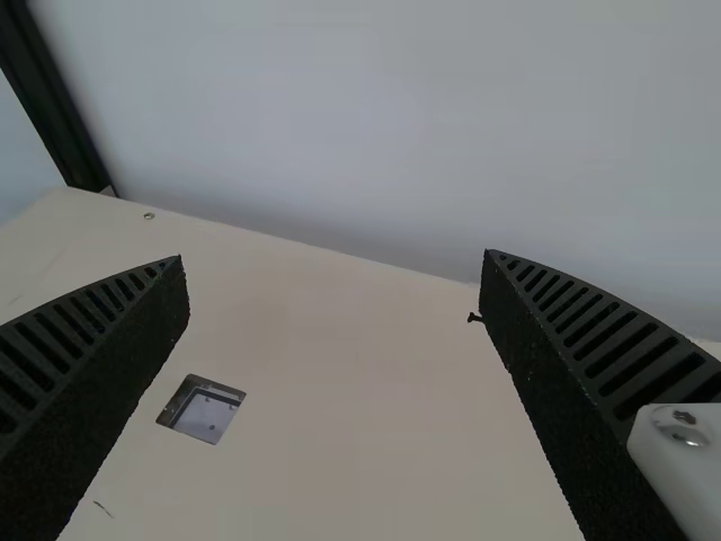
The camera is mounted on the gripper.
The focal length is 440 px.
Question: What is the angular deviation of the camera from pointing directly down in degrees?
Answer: 45

